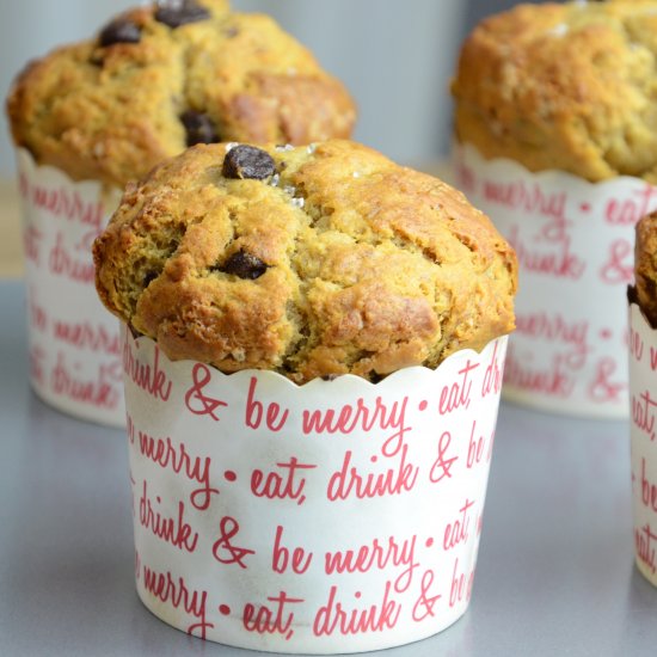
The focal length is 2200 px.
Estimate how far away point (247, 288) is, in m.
0.369
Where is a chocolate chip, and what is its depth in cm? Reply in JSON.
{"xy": [249, 164], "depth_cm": 39.0}
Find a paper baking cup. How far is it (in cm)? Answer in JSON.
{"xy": [68, 295], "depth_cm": 49.4}
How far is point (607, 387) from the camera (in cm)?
51.8
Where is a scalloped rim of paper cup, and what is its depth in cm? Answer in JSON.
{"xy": [320, 380], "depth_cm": 36.8}
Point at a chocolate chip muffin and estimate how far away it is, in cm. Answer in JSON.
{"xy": [302, 262], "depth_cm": 37.5}
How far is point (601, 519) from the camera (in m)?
0.459
